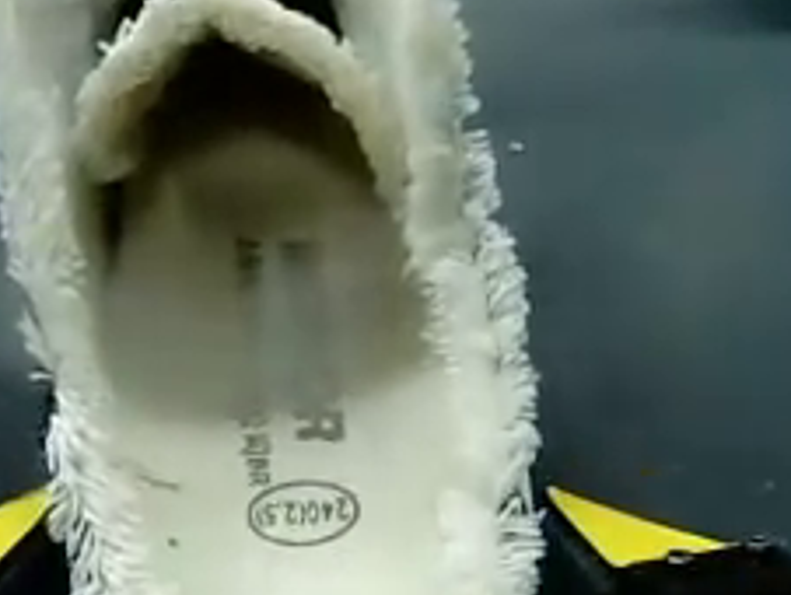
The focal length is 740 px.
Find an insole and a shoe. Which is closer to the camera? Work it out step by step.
Insole: pixel (285, 411), depth ≈ 12.4 cm
Shoe: pixel (246, 190), depth ≈ 14.8 cm
Compare the depths: 12.4 < 14.8
Closer: insole
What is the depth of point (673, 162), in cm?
22.4
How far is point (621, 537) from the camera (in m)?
0.086
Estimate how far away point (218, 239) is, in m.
0.144
